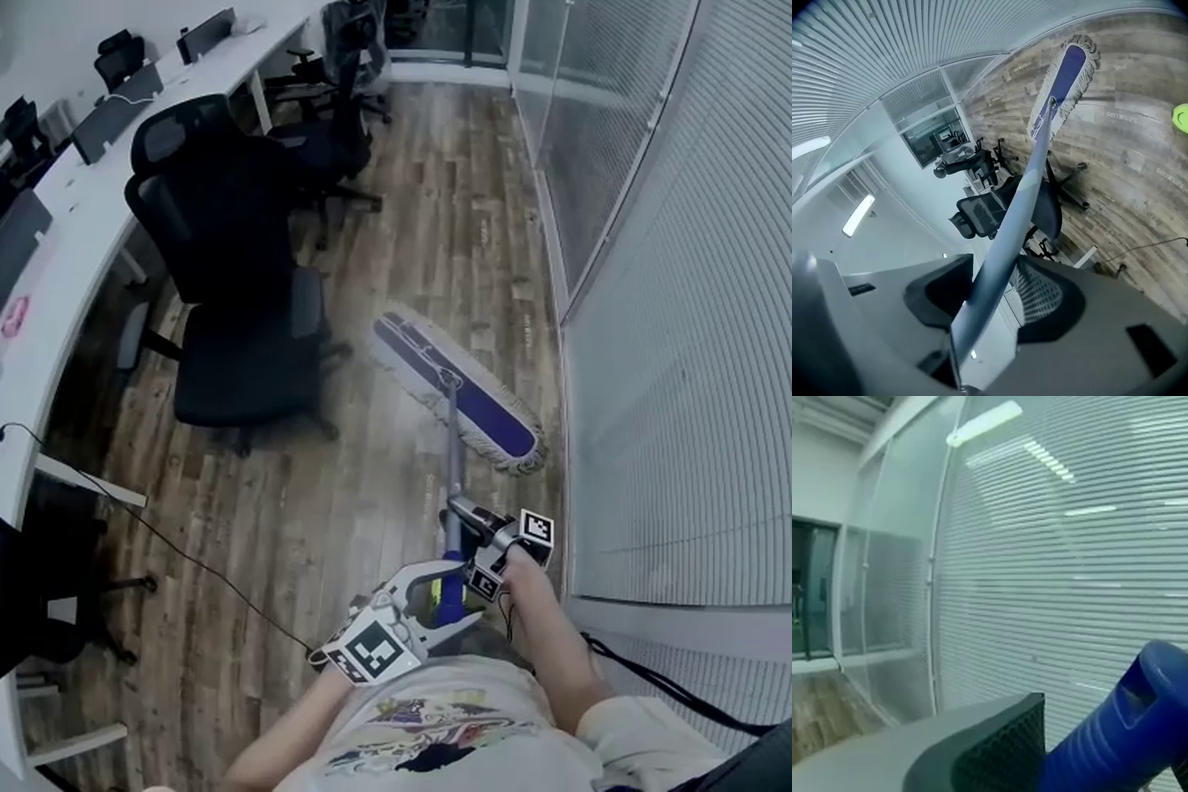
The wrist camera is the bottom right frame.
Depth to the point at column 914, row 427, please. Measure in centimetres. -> I'd estimate 190.1 cm.
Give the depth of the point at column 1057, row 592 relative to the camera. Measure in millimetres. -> 766 mm, roughly.
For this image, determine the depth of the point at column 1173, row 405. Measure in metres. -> I'd estimate 0.450 m.
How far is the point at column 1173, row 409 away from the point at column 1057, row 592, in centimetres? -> I'd say 73.2 cm.
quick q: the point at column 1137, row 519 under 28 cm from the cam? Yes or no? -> No.
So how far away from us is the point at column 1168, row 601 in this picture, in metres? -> It's 0.491 m away.
